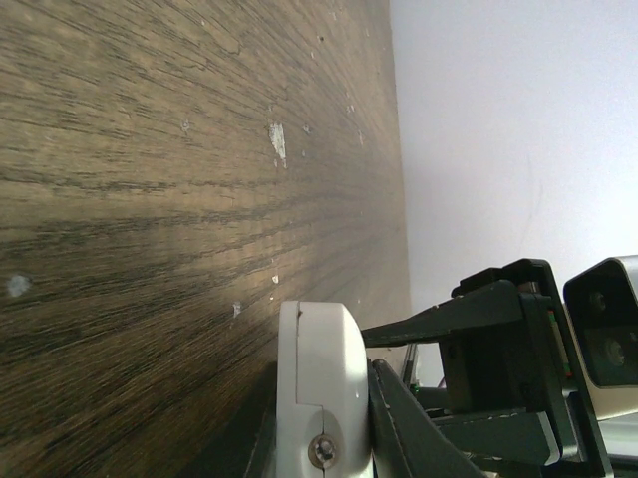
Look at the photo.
Input: Which is at less depth: the point at x=60, y=126 or the point at x=325, y=184?
Output: the point at x=60, y=126
Input: Which is at less depth: the point at x=246, y=437 or the point at x=479, y=381?
Output: the point at x=246, y=437
Input: Which is at less depth: the point at x=400, y=300 or the point at x=190, y=394?
Output: the point at x=190, y=394
Input: Tell me how far into the scene the point at x=126, y=324 sits, measured from the camera.
Output: ~0.081 m
Input: What is the direct line distance between the point at x=325, y=184 and the point at x=190, y=394?
Output: ~0.158 m
